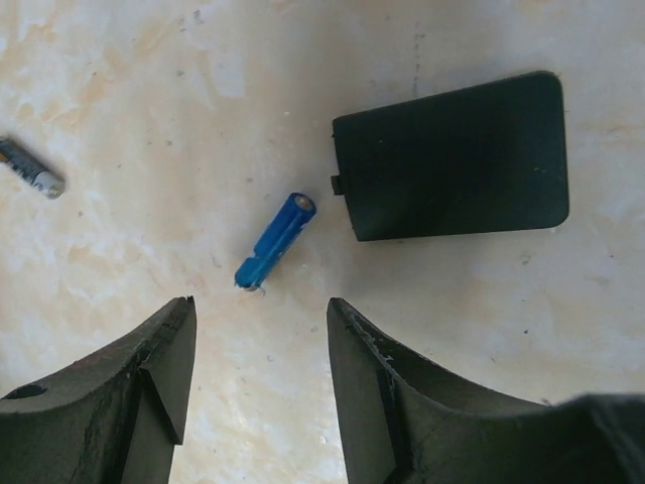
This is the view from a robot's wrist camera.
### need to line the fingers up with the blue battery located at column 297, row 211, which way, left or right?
I'm going with right.

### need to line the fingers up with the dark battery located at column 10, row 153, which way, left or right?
I'm going with left.

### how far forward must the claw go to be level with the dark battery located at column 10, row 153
Approximately 8.3 cm.

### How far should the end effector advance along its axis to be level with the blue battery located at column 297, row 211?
Around 2.0 cm to go.

